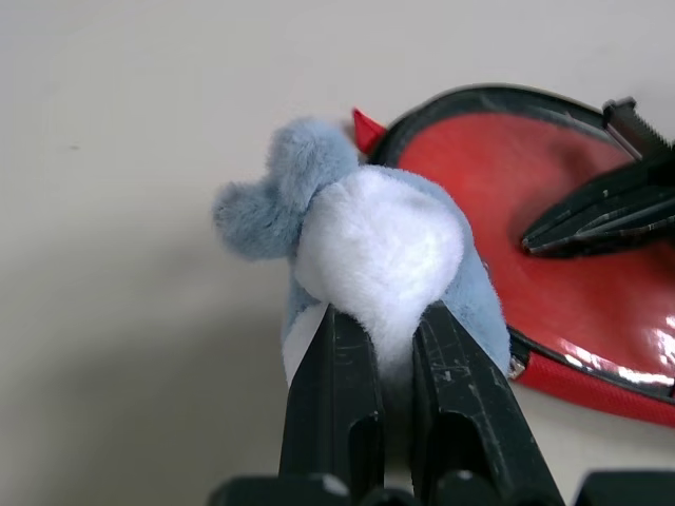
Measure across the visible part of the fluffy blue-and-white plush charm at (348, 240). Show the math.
Physical span ≈ 5.5 cm
Edges: (293, 120), (410, 374)
Apparent span = √((410 − 293)² + (374 − 120)²) = 280 px
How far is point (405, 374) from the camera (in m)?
0.071
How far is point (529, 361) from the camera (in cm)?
15.0
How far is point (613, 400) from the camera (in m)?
0.150
